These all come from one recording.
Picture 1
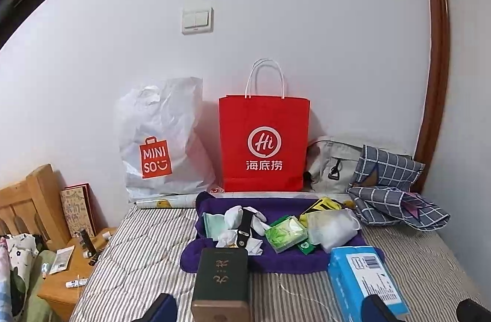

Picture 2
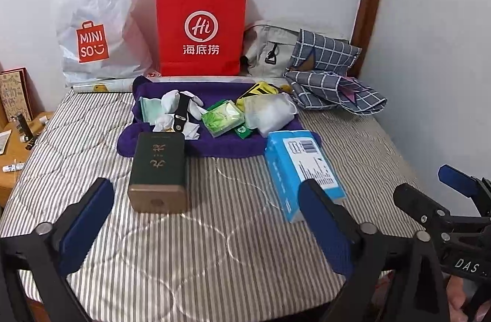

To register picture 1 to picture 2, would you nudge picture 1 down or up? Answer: up
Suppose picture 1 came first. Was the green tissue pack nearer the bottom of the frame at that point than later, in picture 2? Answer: yes
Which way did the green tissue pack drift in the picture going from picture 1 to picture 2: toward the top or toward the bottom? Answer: toward the top
